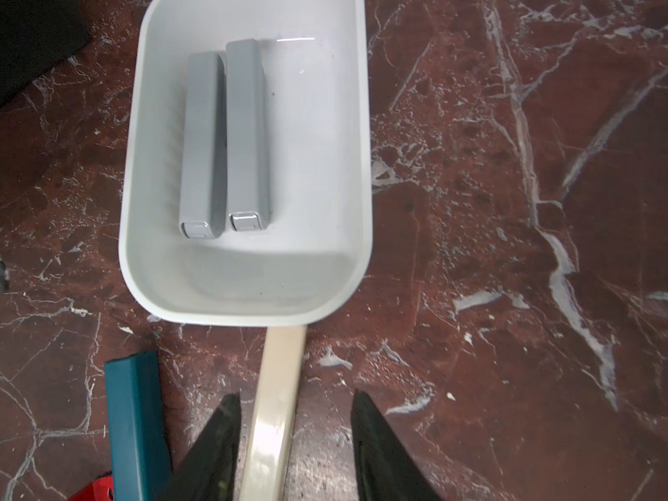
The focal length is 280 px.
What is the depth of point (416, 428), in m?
0.201
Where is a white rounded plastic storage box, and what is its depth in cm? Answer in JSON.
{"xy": [279, 275], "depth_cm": 23.3}
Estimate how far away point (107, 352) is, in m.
0.251
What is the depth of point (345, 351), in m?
0.217
